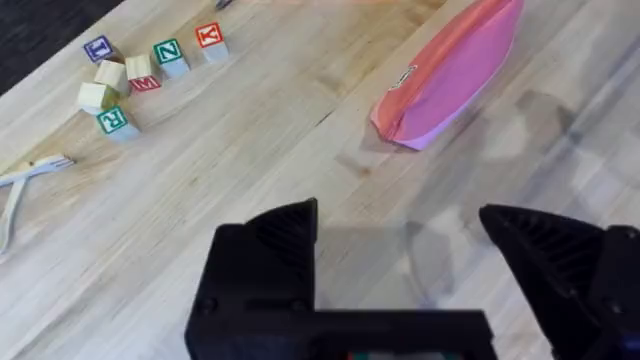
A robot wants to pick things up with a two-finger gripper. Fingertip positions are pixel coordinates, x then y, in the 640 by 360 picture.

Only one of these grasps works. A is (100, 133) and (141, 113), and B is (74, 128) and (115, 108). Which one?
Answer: A

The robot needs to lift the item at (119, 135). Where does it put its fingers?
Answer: [[103, 137], [143, 117]]

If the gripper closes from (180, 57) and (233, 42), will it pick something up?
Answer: No

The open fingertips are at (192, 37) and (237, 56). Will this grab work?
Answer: Yes

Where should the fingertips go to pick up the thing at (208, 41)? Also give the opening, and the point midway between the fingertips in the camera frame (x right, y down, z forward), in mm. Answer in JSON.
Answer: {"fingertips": [[195, 52], [233, 41]], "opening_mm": 51, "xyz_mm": [-133, -177, 471]}

